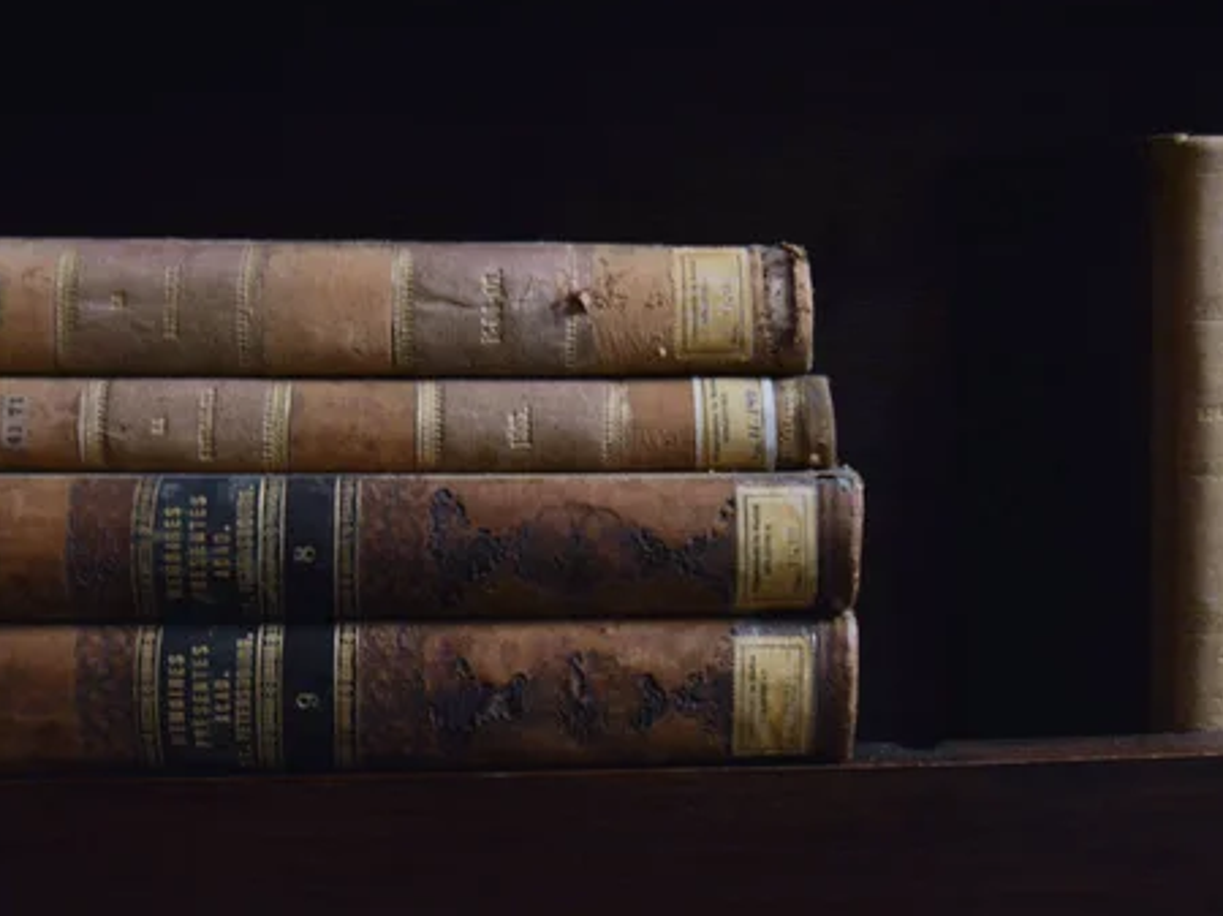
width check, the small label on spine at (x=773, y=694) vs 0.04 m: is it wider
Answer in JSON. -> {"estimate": false}
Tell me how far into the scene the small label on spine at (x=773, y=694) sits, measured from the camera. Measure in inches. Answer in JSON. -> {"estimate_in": 25.2}
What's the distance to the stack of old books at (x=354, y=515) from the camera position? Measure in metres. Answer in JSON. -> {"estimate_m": 0.633}
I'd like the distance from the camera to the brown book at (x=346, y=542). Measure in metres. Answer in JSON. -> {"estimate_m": 0.632}
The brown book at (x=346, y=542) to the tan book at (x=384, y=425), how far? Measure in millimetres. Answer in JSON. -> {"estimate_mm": 36}
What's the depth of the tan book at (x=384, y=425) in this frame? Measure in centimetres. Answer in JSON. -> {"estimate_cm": 64.5}
